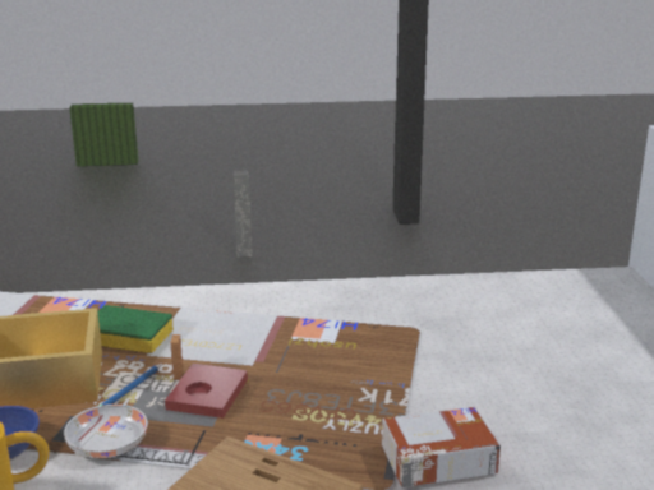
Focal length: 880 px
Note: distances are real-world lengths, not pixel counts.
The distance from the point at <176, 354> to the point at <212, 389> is 6.6 centimetres.
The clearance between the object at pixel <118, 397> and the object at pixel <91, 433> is 1.1 centimetres.
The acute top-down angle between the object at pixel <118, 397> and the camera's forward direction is 29°.
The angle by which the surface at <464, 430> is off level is 0°.
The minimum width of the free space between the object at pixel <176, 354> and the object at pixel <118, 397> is 1.9 centimetres.
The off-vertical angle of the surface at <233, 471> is 90°.
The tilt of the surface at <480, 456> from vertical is 0°.
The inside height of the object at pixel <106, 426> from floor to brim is 1.4 centimetres.
